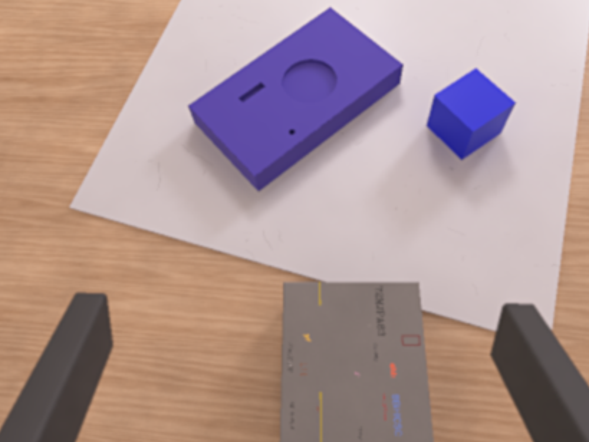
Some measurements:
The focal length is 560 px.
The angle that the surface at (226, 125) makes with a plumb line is 90°.
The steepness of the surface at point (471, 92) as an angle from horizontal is 0°.
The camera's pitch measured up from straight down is 24°.
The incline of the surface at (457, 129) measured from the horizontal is 89°.
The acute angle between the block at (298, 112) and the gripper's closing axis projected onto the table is 40°.
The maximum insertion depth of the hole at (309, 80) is 4 millimetres.
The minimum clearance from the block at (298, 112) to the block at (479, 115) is 38 millimetres.
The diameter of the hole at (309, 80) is 39 millimetres.
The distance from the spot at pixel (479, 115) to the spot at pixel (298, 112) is 117 millimetres.
